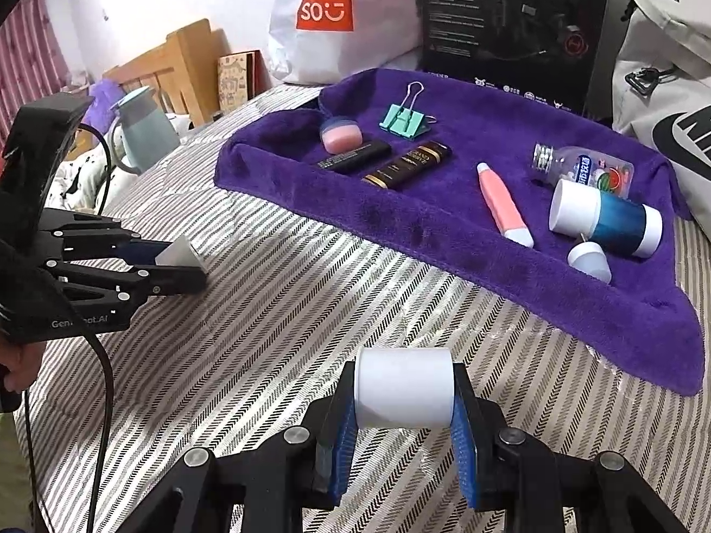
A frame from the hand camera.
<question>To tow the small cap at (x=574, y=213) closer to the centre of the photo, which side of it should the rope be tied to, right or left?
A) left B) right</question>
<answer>A</answer>
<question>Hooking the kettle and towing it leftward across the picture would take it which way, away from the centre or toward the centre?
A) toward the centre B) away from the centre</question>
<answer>B</answer>
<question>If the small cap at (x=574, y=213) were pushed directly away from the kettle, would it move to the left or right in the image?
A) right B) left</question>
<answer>A</answer>
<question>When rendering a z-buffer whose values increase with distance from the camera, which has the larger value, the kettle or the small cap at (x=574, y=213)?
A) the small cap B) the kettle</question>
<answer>B</answer>
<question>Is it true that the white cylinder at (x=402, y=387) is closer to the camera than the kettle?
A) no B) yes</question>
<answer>B</answer>
